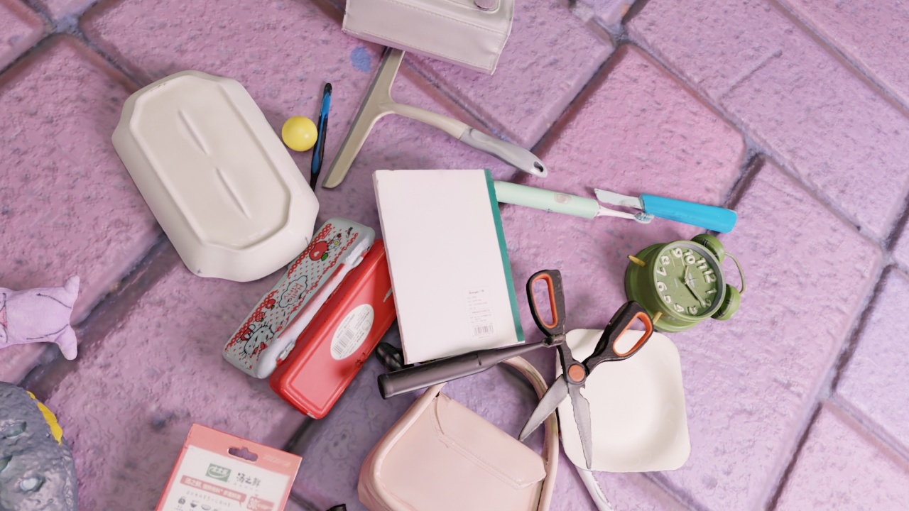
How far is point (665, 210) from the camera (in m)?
0.85
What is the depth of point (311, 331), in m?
0.66
